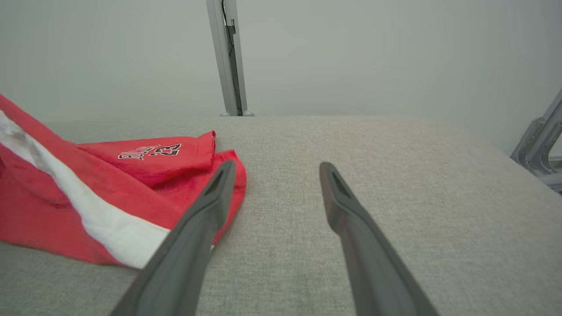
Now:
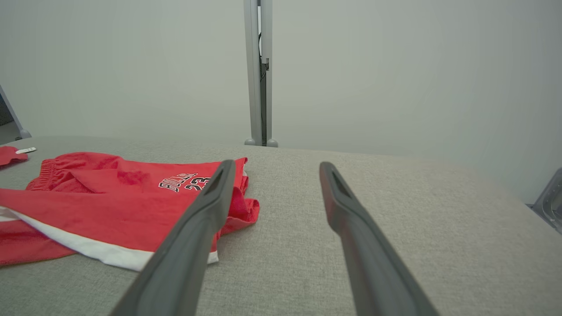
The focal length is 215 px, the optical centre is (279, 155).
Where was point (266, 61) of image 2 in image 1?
[231, 23]
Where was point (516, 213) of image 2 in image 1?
[496, 161]
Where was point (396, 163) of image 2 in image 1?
[373, 121]
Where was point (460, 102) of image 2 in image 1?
[438, 57]
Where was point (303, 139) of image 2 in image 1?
[280, 108]
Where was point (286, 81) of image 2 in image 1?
[256, 45]
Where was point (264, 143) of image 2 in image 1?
[239, 114]
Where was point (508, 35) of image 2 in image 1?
out of view
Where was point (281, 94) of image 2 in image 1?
[252, 60]
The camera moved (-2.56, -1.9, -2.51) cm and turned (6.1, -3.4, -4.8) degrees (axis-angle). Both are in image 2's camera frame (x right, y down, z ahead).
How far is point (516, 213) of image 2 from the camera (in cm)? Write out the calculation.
Same point in image 1: (496, 161)
Lens distortion: too large to triangulate
Estimated depth ≈ 26.8 cm
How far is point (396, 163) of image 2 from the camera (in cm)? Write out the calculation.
Same point in image 1: (373, 121)
Lens distortion: small
With the camera's turn undone = (373, 121) rotated by (-6.1, 3.4, 4.8) degrees = (389, 152)
Shift in y = 152 − 163 = -11 px
Pixels from centre = 152 − 155 = -3 px
Depth = (focal length × move down − pixels from centre × move ahead) ÷ shift = (215 × (-1.9) − (-3) × (-2.51)) ÷ (-11) = (-408.5 − 7.53) ÷ (-11) = -416.03 ÷ (-11) = 37.8 cm
